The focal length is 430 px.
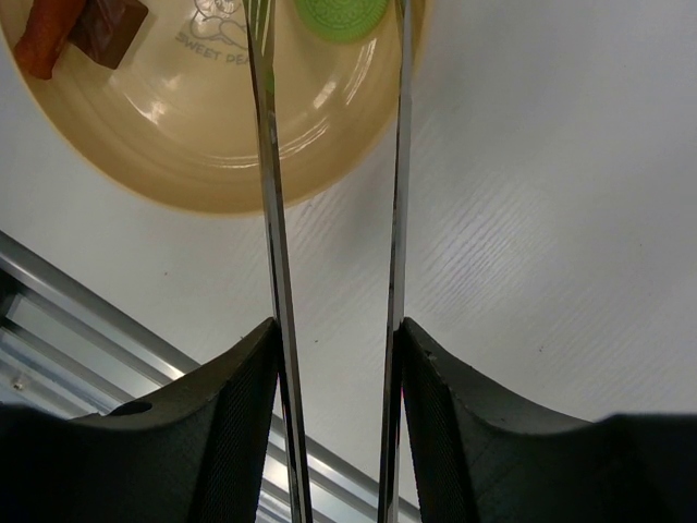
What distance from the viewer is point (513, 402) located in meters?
0.08

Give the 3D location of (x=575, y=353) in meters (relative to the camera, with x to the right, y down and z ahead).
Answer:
(0.137, 0.053, 0.255)

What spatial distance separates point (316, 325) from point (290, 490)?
115 mm

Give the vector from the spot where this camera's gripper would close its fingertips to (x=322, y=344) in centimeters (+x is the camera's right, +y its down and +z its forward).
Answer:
(-1.2, 2.9, 11.7)

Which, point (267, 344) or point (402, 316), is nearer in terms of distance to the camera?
point (267, 344)

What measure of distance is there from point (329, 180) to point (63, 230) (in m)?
0.17

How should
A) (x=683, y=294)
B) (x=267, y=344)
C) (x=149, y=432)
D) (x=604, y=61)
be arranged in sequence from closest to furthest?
(x=149, y=432) → (x=267, y=344) → (x=604, y=61) → (x=683, y=294)

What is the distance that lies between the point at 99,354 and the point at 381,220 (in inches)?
8.07

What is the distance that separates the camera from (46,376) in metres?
0.28

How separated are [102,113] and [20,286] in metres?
0.13

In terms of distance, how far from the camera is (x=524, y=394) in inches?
10.50

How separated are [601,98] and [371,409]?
0.22 metres

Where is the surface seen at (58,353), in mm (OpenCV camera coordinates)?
(-193, 59, 281)

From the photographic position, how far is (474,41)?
0.21 m

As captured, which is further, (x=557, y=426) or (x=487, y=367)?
(x=487, y=367)

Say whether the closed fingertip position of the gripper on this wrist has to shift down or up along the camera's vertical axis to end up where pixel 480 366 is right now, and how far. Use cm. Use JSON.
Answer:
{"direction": "down", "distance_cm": 4.2}

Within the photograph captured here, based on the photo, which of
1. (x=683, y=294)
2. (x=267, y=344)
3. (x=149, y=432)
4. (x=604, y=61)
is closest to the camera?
(x=149, y=432)

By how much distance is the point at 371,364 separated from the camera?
0.877ft

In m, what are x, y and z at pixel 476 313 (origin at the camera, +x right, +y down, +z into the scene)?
(0.075, 0.028, 0.251)

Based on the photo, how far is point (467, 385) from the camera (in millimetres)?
88

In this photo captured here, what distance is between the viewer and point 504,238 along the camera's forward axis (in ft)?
0.77

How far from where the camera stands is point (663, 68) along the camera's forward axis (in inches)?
8.03

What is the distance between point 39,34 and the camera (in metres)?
0.19

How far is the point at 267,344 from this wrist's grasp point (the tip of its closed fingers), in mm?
37

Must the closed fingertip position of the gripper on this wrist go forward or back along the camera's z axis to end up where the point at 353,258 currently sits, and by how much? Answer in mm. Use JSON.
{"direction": "forward", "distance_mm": 97}

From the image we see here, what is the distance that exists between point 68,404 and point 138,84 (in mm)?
220

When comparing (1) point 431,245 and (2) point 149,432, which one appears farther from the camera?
(1) point 431,245
